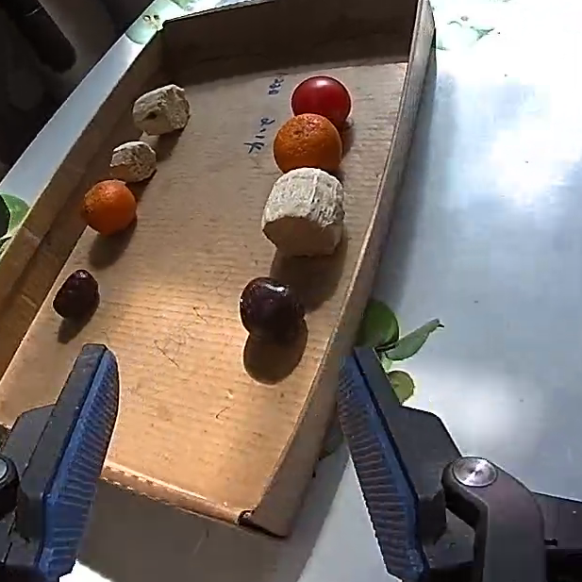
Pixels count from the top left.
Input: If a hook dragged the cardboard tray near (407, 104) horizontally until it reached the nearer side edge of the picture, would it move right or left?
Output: right
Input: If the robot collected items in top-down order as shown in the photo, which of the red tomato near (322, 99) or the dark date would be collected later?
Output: the dark date
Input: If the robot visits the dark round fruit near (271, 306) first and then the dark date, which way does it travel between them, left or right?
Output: left
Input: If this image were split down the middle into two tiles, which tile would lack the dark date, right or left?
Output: right
